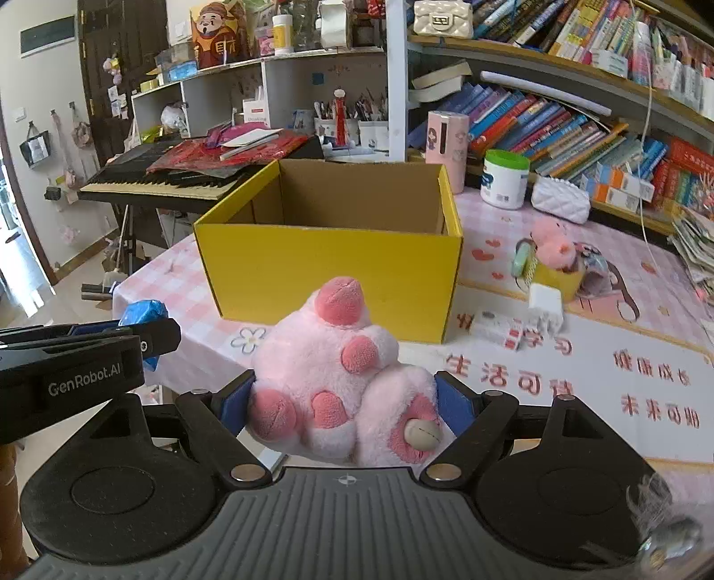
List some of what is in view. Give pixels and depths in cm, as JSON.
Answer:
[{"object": "small pink toy", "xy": [554, 263], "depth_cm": 35.2}, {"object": "white charger", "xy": [544, 306], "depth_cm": 31.4}, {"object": "printed mat", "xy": [580, 379], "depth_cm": 26.4}, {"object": "blue wad", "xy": [142, 312], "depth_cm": 15.7}, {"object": "white tub", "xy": [504, 178], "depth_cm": 53.4}, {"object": "small white-and-red box", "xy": [498, 328], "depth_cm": 30.8}]

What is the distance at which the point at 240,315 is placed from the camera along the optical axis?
1.136 ft

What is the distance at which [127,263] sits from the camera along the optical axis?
48.05 inches

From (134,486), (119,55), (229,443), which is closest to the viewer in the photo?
(134,486)

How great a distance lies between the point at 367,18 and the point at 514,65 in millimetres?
372

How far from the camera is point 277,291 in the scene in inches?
12.52

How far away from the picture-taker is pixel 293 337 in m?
0.129

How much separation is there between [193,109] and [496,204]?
3.503 feet

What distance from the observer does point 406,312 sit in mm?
297

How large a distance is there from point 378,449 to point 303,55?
91.4cm

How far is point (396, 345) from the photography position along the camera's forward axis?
13.4 cm

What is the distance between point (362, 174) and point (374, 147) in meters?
0.517

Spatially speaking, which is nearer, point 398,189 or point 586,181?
point 398,189

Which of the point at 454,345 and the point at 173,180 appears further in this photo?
the point at 173,180

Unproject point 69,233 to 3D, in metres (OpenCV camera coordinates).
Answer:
(-2.024, -0.461, 1.794)

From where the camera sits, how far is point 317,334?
129mm

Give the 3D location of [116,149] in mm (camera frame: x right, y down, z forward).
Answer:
(-1542, -995, 1701)

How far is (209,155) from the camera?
72.9 centimetres
